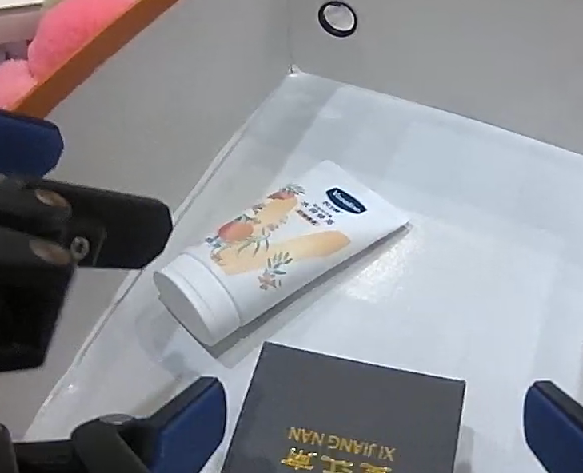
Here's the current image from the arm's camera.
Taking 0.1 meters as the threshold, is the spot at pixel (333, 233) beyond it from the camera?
yes
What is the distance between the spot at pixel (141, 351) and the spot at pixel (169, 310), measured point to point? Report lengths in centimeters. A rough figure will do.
That's roughly 2 centimeters.
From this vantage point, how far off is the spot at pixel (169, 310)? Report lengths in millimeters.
253 millimeters, roughly.
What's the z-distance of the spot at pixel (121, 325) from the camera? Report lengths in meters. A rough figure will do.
Close to 0.26 meters.
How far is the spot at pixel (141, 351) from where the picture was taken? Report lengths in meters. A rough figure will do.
It's about 0.25 meters away.
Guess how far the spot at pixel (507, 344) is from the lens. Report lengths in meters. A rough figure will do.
Approximately 0.24 meters.
